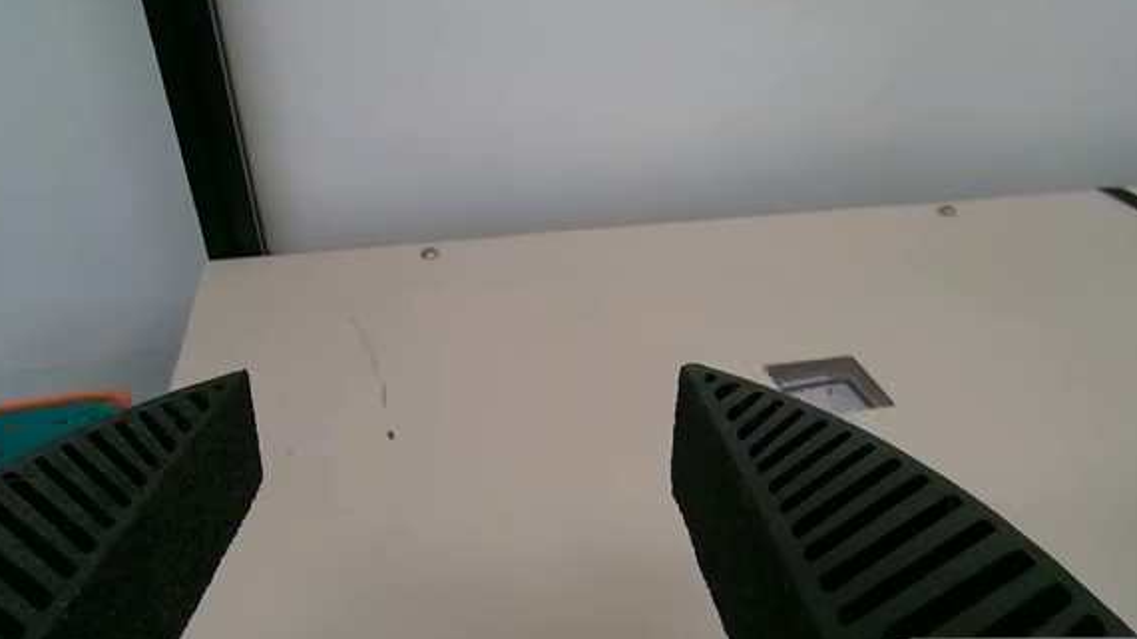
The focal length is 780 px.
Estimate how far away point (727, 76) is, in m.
0.63
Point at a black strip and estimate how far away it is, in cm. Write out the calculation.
Position in the image: (220, 148)
Opposite edges: (167, 91), (227, 75)
Size in pixels = sqrt((227 - 167)**2 + (91 - 75)**2) = 62 px
Real size ~ 4.1 cm
Distance = focal length * real size / size in pixels = 780 * 4.1 / 62 = 51.6 cm
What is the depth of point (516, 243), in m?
0.61
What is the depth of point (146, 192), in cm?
59.4
